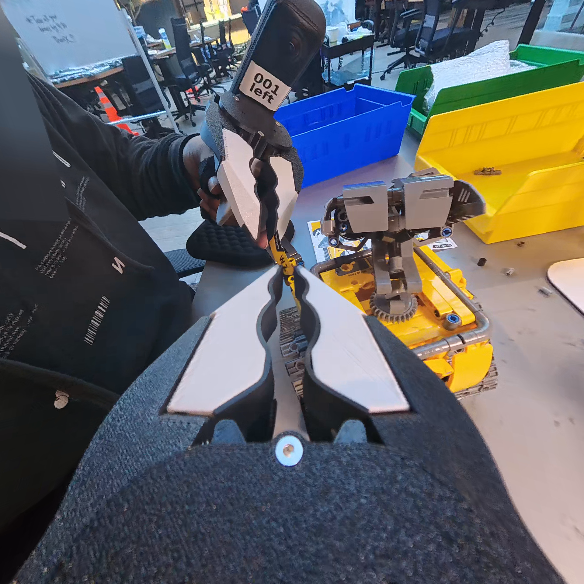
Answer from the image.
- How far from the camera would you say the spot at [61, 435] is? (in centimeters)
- 17.3 centimeters
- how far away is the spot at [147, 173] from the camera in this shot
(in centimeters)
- 34.3 centimeters
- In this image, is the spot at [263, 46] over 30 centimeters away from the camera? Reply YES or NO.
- NO
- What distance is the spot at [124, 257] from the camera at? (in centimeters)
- 26.3 centimeters
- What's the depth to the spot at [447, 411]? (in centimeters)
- 6.3 centimeters
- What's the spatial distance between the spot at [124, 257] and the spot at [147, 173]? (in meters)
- 0.153 meters
